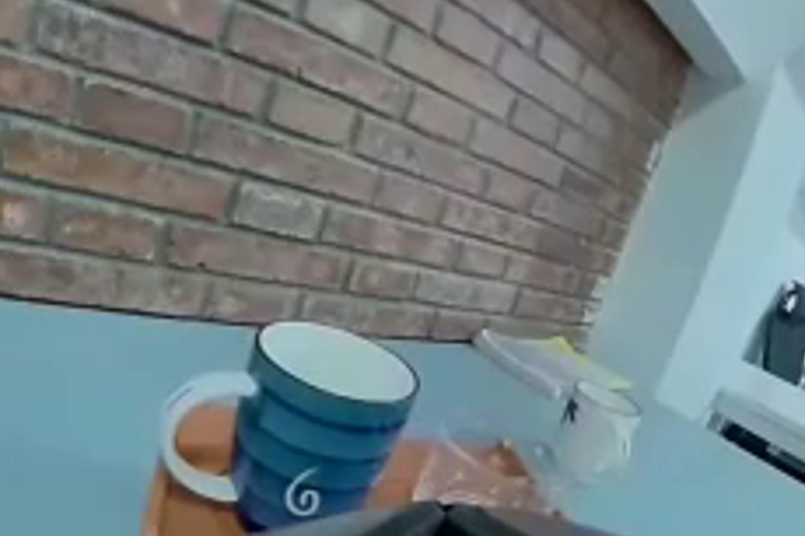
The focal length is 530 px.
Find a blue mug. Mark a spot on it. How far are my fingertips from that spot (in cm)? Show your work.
Where the fingertips would meet: at (466, 500), depth ≈ 11.0 cm
Blue mug: at (323, 401), depth ≈ 19.5 cm
Forward = object depth − fingertip depth = 19.5 − 11.0 = 8.5 cm
Right of the fingertips ≈ -4.8 cm
Down from the fingertips ≈ 0.2 cm
Straight-line distance = √(forward² + right² + down²) = √(8.5² + (-4.8)² + 0.2²) = 9.8 cm
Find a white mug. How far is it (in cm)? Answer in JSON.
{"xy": [596, 429], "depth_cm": 50.5}
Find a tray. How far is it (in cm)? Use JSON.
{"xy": [183, 523], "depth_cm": 20.2}
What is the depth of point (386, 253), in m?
0.713
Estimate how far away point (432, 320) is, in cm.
80.9
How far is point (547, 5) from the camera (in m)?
0.739
